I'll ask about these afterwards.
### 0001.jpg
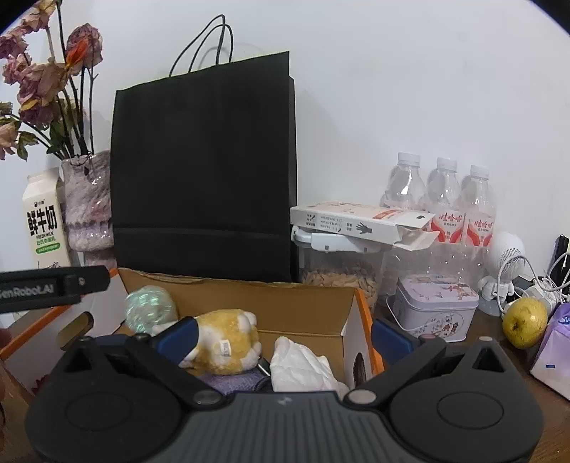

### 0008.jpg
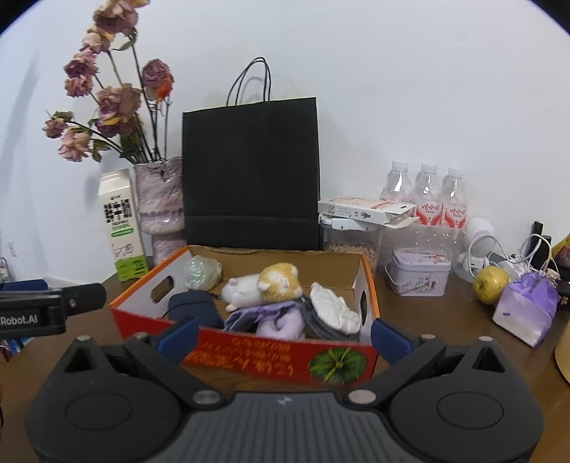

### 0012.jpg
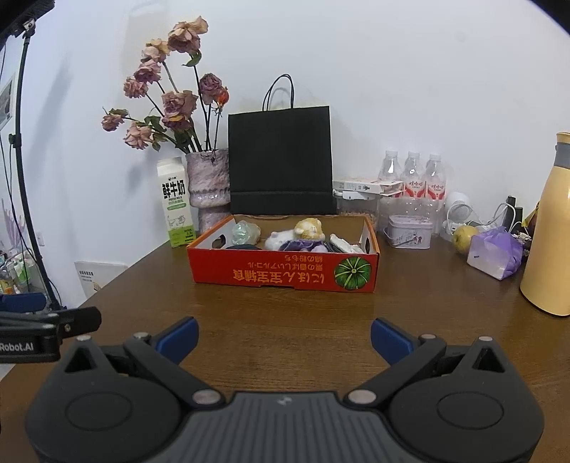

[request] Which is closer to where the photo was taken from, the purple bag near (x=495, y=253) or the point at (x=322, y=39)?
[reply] The purple bag near (x=495, y=253).
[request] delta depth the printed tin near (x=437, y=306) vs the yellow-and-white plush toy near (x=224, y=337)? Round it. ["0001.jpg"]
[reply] 8 cm.
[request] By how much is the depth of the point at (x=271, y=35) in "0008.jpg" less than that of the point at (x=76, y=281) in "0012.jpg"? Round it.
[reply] 68 cm.
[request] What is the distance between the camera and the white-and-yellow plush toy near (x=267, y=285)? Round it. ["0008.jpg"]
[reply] 33 cm.
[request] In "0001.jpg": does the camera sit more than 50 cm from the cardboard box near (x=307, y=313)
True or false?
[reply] False.
